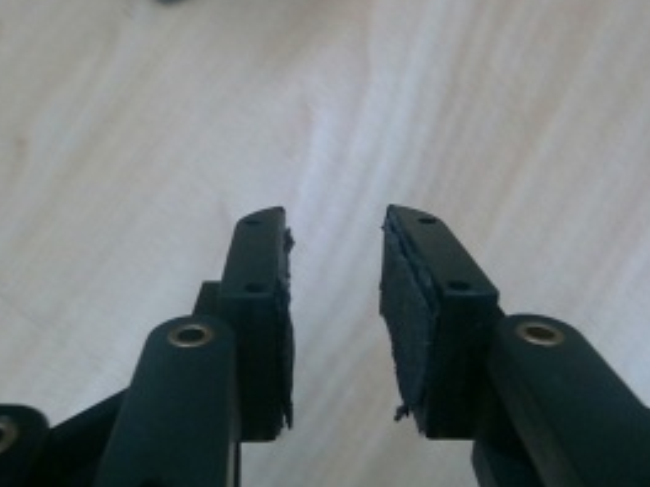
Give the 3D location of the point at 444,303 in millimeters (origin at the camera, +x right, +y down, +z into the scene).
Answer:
(18, 9, 80)

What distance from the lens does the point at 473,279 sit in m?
0.084

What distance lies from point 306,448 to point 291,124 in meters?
0.114

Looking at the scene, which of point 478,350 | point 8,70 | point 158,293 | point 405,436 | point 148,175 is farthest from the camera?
point 8,70

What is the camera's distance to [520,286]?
0.531 feet

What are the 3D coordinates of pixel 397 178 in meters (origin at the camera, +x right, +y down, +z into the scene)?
(0.024, -0.022, 0.183)

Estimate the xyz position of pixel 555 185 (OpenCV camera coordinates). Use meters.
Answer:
(0.073, -0.018, 0.174)

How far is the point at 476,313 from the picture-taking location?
0.263ft

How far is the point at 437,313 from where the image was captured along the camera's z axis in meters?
0.080

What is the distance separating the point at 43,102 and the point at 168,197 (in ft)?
0.271

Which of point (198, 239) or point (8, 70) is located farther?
point (8, 70)

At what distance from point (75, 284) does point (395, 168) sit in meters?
0.119

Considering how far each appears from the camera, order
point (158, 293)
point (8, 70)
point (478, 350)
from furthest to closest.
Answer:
1. point (8, 70)
2. point (158, 293)
3. point (478, 350)

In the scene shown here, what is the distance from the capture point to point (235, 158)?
0.642 feet

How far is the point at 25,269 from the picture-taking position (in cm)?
18.9

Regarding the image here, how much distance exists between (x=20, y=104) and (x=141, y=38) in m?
0.059

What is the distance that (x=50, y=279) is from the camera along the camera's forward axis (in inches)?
7.33

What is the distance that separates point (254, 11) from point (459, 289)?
0.184 meters

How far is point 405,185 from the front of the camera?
18.1cm

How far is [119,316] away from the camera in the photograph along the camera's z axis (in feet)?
0.578

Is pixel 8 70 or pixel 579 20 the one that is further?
pixel 8 70

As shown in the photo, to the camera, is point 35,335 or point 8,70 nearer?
point 35,335

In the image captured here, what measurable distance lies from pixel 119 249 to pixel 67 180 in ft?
0.135
